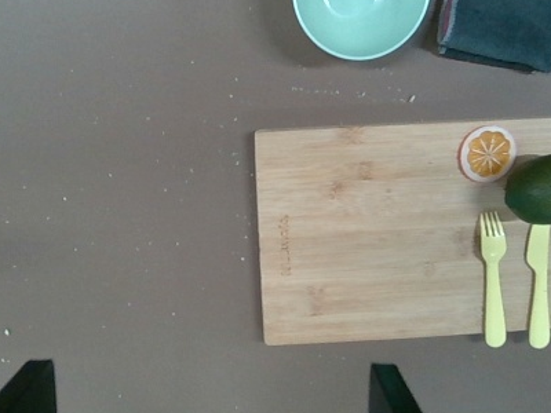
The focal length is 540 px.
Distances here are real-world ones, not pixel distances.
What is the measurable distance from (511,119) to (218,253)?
33.0 cm

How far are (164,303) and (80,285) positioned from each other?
0.306ft

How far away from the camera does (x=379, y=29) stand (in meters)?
0.491

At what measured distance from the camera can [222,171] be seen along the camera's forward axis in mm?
548

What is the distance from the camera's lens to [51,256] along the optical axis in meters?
0.564

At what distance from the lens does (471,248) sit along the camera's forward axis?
574 millimetres

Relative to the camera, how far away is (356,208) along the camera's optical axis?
1.818 ft

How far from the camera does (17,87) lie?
0.510 metres

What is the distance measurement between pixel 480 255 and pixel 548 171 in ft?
0.391

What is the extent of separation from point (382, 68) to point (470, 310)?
0.924ft

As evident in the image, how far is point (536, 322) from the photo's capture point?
1.965ft

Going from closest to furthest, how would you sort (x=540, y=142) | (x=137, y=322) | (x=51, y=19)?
(x=51, y=19) → (x=540, y=142) → (x=137, y=322)

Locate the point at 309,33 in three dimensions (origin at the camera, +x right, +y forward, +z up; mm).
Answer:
(30, 473, 155)

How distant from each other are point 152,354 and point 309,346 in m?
0.178

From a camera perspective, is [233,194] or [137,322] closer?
[233,194]

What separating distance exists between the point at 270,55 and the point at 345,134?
10.7 centimetres

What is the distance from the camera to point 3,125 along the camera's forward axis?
520 mm

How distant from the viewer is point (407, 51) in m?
0.523

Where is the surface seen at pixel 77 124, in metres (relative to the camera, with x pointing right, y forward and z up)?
(-0.199, 0.524, 0.082)

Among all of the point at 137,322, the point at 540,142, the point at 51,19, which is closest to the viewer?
the point at 51,19

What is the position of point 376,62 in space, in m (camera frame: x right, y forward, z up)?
(0.099, 0.525, 0.142)

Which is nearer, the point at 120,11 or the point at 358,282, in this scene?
the point at 120,11

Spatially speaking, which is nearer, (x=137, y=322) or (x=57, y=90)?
(x=57, y=90)
